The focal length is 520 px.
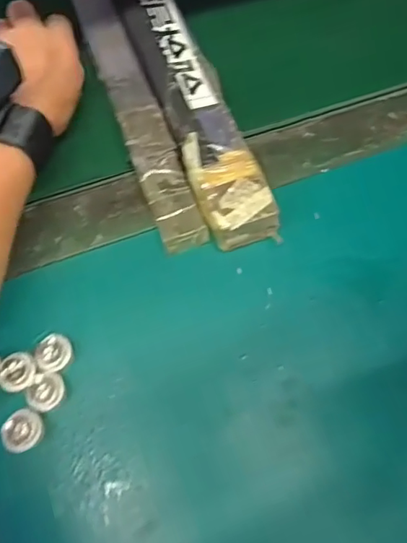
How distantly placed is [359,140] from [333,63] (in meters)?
0.553

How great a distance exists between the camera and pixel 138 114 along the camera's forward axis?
40.8 cm

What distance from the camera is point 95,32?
442 millimetres

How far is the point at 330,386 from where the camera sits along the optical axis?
1.506 feet

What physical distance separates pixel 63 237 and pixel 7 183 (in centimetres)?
7.4

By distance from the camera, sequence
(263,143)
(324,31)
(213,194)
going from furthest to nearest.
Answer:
(324,31) > (263,143) > (213,194)

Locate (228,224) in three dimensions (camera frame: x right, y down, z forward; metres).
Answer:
(0.018, -0.036, 0.368)

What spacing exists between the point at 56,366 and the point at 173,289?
132mm

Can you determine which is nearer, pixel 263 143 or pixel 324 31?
pixel 263 143

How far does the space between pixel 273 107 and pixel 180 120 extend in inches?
27.05

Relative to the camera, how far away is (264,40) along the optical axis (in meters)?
0.961

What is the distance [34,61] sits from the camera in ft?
1.230

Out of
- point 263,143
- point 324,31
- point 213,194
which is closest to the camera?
point 213,194

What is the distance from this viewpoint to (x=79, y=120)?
431mm

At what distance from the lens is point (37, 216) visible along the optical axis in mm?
393

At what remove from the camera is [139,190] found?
0.400 m

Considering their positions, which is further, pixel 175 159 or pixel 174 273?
pixel 174 273

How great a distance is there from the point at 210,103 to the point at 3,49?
16.3cm

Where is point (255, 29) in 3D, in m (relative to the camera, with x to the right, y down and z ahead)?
(0.102, -0.475, 0.956)

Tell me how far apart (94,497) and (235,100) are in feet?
2.857

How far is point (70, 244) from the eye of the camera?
15.24 inches

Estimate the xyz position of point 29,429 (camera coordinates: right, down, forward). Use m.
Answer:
(-0.101, 0.088, 0.328)
